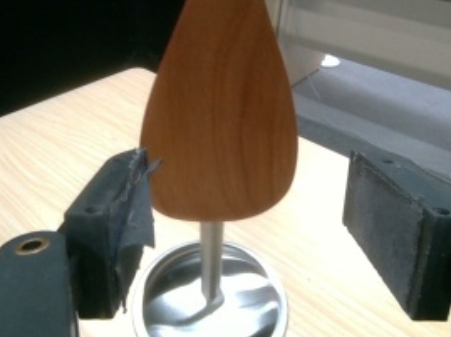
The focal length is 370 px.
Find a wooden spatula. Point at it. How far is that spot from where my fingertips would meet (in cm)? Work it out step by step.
Where the fingertips would meet: at (242, 170), depth ≈ 11.2 cm
Wooden spatula: at (218, 131), depth ≈ 16.7 cm
Forward = object depth − fingertip depth = 16.7 − 11.2 = 5.5 cm
Right of the fingertips ≈ -0.7 cm
Down from the fingertips ≈ -1.4 cm
Total distance = √(forward² + right² + down²) = √(5.5² + (-0.7)² + (-1.4)²) = 5.7 cm
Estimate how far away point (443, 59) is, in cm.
157.7
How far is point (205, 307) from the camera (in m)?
0.343
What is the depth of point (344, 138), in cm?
201.4
